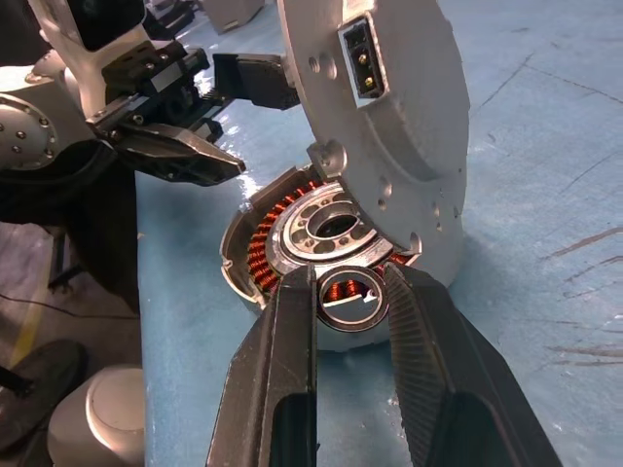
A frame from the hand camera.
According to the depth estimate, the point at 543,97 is 0.19 m from the camera.
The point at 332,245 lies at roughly 0.13 m from the camera.
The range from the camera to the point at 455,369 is 0.06 m.
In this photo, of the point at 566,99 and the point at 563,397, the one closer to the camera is the point at 563,397.
